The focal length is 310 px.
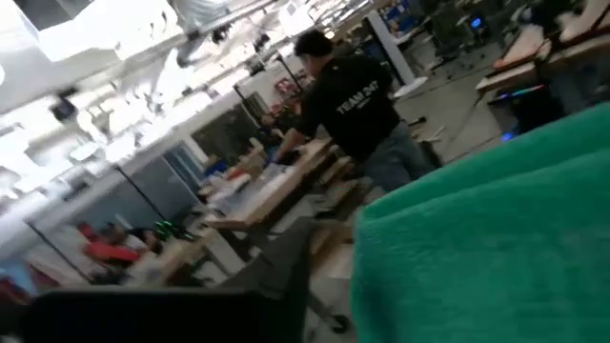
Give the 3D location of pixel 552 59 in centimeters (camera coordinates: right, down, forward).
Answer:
(123.3, -57.6, 153.2)

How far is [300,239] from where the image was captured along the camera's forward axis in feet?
0.27

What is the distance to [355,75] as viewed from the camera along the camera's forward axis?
1622 mm

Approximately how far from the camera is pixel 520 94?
1.85 m

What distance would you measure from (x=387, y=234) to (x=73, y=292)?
0.226 ft

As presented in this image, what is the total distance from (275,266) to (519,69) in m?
2.08

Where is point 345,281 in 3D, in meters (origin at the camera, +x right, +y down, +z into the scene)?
(0.279, 0.779, 2.231)

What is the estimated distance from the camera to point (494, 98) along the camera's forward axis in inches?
78.64

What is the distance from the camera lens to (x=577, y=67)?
4.933 ft

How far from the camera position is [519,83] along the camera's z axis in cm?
169.6

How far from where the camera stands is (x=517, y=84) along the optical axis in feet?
5.62

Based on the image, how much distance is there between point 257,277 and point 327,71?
168.6cm

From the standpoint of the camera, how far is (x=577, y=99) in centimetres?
163.2

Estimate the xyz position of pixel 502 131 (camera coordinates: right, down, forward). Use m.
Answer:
(1.389, -0.305, 2.170)

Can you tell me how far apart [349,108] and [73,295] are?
167.2 centimetres

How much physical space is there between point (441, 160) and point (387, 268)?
2.94 m

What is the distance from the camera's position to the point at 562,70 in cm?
155.4

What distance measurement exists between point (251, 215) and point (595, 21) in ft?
6.21
